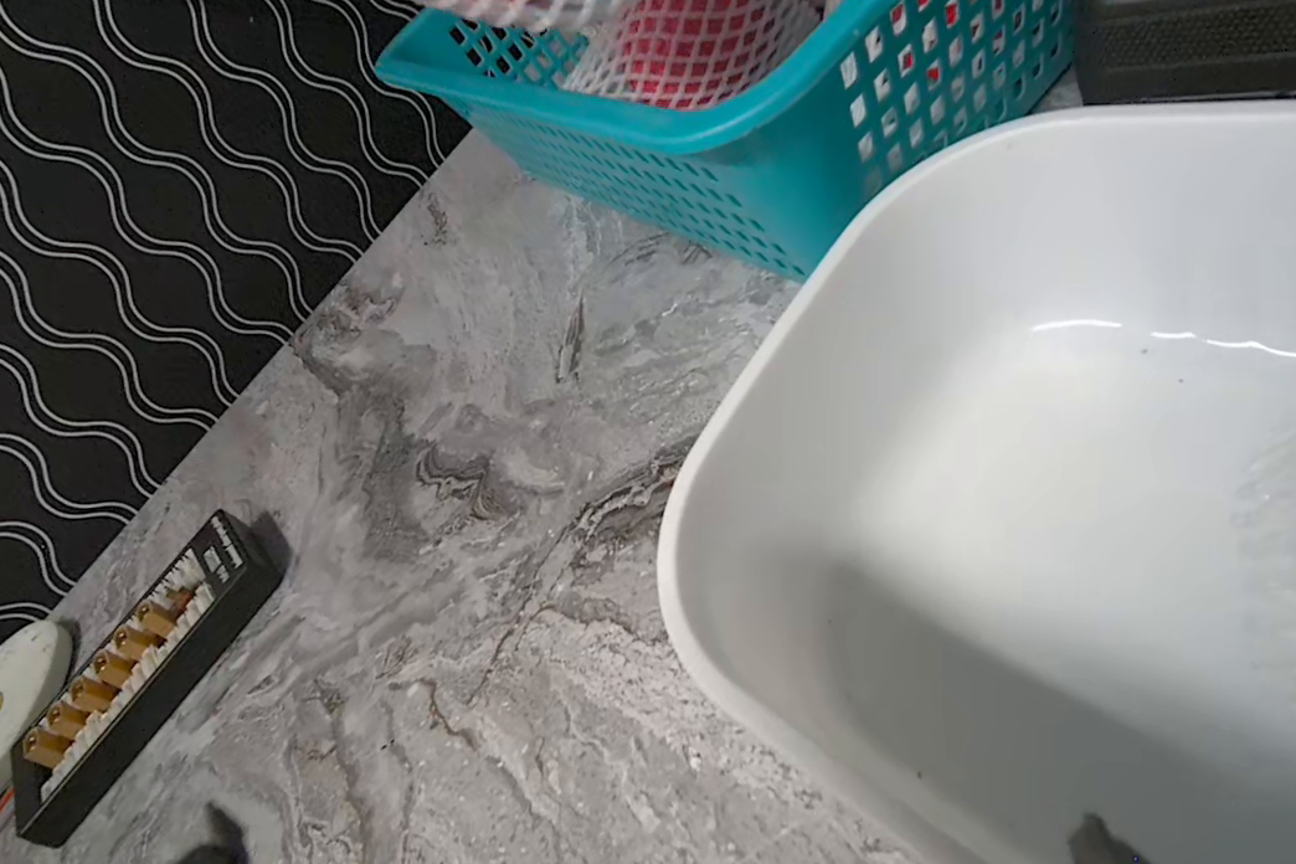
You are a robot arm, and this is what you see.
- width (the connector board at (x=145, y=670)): 2 in
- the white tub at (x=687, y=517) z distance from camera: 8 in
